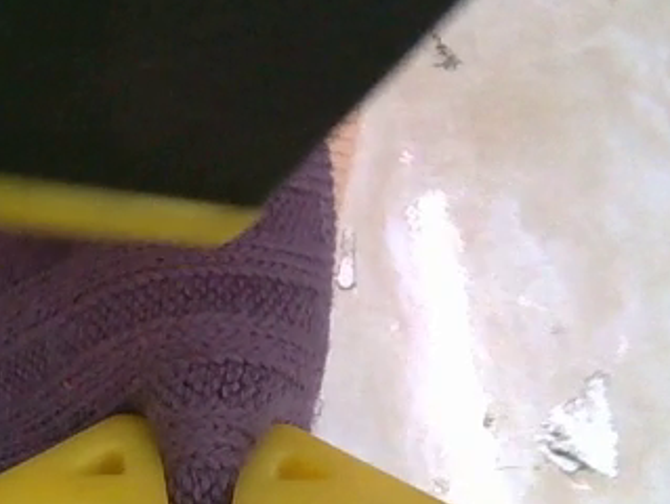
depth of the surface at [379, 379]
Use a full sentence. The depth of the surface at [379, 379] is 14.0 centimeters.
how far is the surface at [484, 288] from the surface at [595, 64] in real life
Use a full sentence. From the surface at [595, 64] to the surface at [484, 288] it is 5.3 centimeters.
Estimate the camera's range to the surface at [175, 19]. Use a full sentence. Along the camera's viewing axis, the surface at [175, 19] is 5.0 centimeters out.
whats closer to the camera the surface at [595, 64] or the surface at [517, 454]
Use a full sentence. Between the surface at [595, 64] and the surface at [517, 454], the one closer to the camera is the surface at [517, 454].
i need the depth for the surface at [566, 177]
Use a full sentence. Along the camera's viewing axis, the surface at [566, 177] is 15.9 centimeters out.
